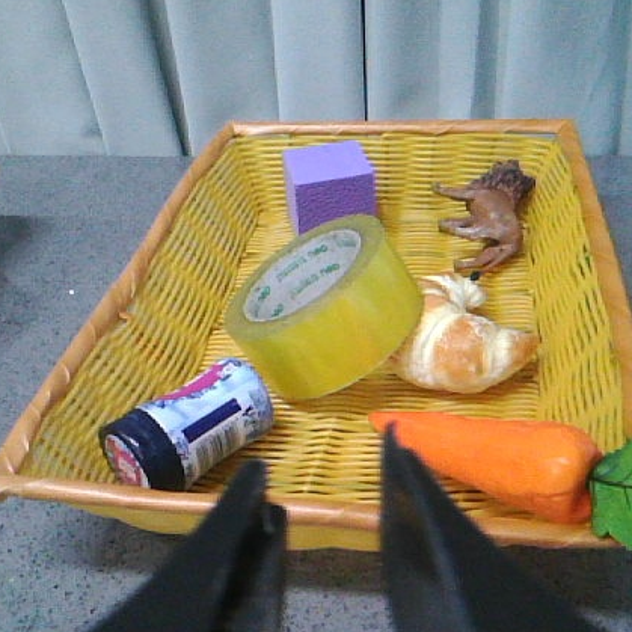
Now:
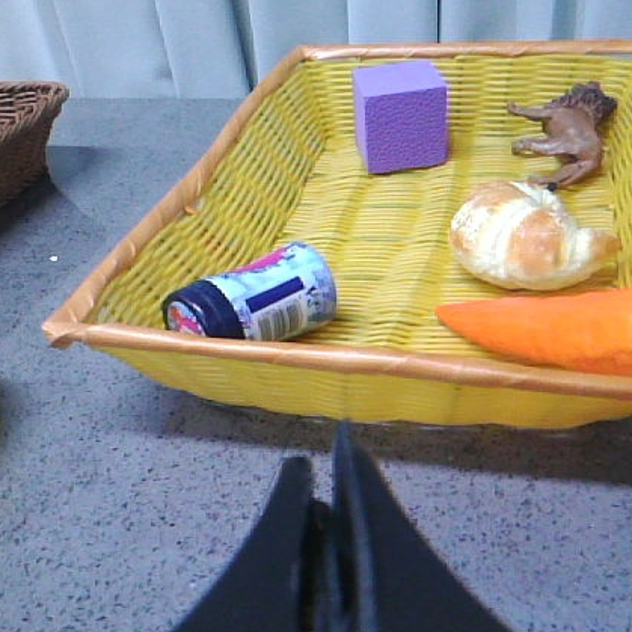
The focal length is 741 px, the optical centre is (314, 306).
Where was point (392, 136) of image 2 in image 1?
[323, 220]
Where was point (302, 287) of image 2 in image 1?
[238, 408]
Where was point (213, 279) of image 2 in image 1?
[149, 409]
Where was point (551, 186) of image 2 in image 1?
[474, 275]
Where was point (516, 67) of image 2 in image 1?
[440, 144]
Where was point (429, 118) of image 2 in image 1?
[358, 202]
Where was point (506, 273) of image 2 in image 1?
[433, 381]
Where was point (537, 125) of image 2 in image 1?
[461, 205]
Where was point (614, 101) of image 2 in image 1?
[532, 180]
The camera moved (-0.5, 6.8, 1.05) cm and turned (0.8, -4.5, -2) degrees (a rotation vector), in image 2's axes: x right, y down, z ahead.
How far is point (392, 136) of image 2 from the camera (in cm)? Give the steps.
Same point in image 1: (323, 220)
Lens distortion: small
Corrected for the turn = (323, 220) rotated by (-0.8, 4.5, 2) degrees = (384, 232)
Shift in y = 232 - 136 = 96 px
Pixels from centre = 232 - 306 = -74 px
Depth = (focal length * move down - pixels from centre * move ahead) / shift = (741 * 6.8 - (-74) * 1.05) / 96 = (5038.8 - (-77.7)) / 96 = 5116.5 / 96 = 53.3 cm
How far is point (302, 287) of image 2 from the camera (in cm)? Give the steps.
Same point in image 1: (238, 408)
Lens distortion: small
Corrected for the turn = (238, 408) rotated by (-0.8, 4.5, 2) degrees = (293, 416)
Shift in y = 416 - 287 = 129 px
Pixels from centre = 416 - 306 = 110 px
Depth = (focal length * move down - pixels from centre * move ahead) / shift = (741 * 6.8 - 110 * 1.05) / 129 = (5038.8 - 115.5) / 129 = 4923.3 / 129 = 38.2 cm
